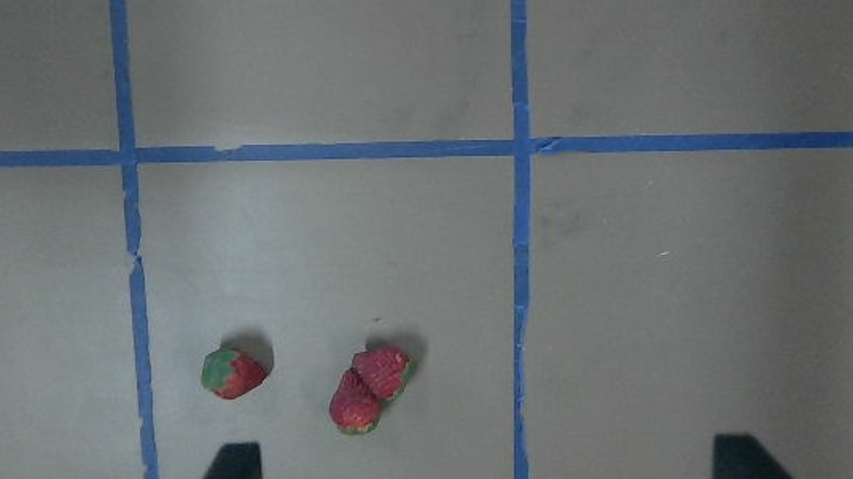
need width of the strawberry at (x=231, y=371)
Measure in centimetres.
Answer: 3 cm
